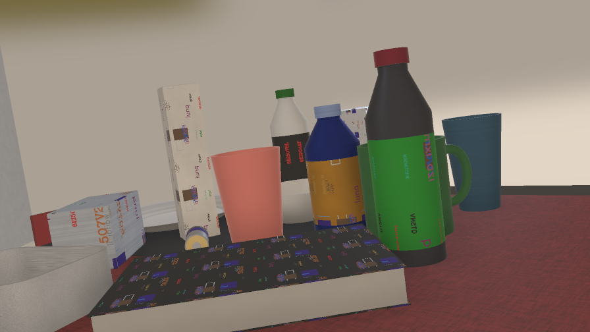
1. What depth does the camera see the point at (390, 257) at, in cm? Just the number.
39.6
2. Which sits closer to the camera, the bottle seen at (290, 136) or the cup seen at (480, 157), in this frame?
cup
3. From this vantage point, how far off is the battery seen at (196, 238), in cm? Just the number.
58.3
4. Give the depth of the box seen at (101, 224) relative to the camera. In cm, please. Just the number.
58.1
5. Give me the depth of the point at (361, 246). In cm, please. Just the number.
43.9
